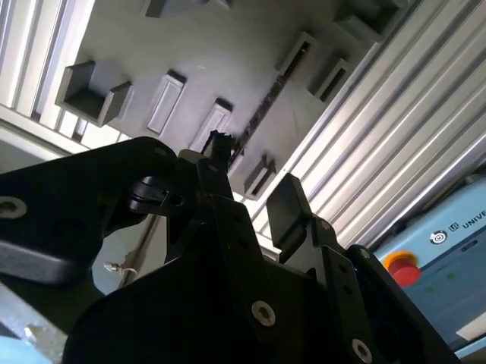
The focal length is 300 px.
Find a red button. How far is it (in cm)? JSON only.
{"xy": [404, 271], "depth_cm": 30.7}
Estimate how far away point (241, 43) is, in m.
0.246
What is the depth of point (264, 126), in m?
0.279
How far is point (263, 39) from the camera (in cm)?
24.4
